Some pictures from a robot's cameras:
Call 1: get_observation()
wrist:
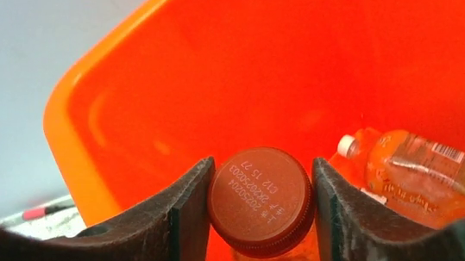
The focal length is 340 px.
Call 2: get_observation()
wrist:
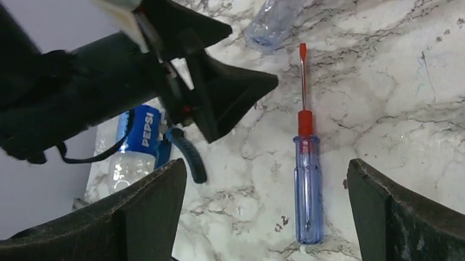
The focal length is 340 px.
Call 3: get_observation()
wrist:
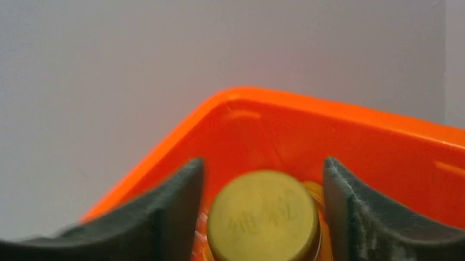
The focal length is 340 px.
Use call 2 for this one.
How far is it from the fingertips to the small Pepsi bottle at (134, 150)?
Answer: 409mm
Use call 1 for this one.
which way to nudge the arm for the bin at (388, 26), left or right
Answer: right
